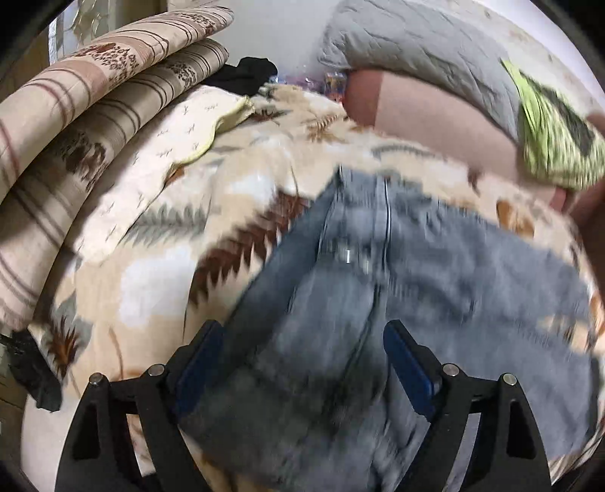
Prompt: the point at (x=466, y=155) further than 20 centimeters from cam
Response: yes

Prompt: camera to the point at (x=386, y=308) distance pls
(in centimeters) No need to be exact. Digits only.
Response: 19

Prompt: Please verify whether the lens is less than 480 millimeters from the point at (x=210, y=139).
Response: yes

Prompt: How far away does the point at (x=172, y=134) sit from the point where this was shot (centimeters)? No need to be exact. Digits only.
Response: 30

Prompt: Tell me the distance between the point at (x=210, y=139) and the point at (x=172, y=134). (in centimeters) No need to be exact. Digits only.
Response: 7

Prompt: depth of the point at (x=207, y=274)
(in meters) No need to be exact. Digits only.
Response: 0.17

